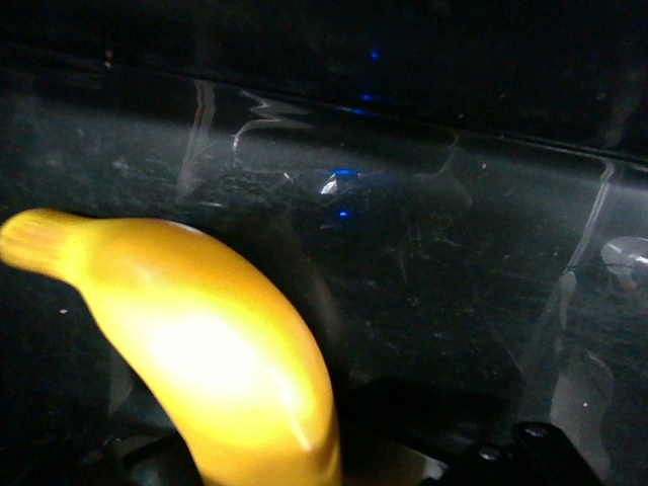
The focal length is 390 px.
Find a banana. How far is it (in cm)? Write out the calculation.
Pixel: (223, 354)
Endpoints: (143, 380), (260, 273)
Span in the image = √((260 - 143)² + (380 - 273)²) = 159 px
Actual span ≈ 3.7 cm
Distance = focal length × actual span / span in the image = 390 × 3.7 / 159 = 9.1 cm
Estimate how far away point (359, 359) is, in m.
0.123
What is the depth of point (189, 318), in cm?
8.8
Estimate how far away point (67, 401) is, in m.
0.137
